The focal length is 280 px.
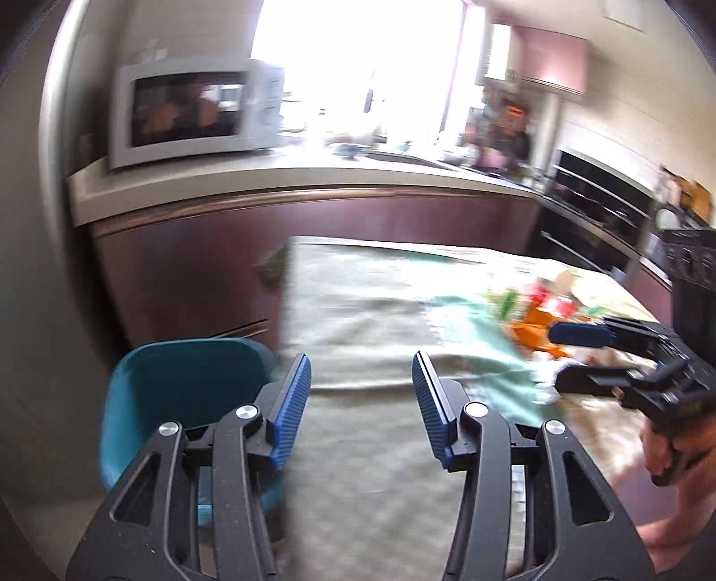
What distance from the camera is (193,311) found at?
19.74 inches

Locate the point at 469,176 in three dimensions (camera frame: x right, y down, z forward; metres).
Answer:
(0.460, -0.481, 1.039)

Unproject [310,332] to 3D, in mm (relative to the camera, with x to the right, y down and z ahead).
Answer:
(-45, 39, 243)

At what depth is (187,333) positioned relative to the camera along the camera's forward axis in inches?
20.26

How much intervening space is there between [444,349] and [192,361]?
0.275m

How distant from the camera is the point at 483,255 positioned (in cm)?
47.5

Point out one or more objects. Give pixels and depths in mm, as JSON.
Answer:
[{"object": "teal plastic bin", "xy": [188, 393], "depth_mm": 276}, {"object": "cloth-covered table", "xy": [366, 313], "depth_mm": 282}]

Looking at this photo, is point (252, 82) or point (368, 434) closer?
point (368, 434)

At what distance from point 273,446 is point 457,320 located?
27.1 centimetres

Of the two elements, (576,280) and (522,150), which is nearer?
(576,280)

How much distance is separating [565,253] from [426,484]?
6.195 ft

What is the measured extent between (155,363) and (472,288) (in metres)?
0.424

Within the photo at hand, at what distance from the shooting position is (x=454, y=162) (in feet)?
4.669

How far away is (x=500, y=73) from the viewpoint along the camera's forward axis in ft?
4.339

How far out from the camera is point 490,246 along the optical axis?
4.607 ft

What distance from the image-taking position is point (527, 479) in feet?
0.190

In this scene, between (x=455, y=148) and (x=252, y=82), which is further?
(x=455, y=148)

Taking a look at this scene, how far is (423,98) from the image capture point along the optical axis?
143.8 cm
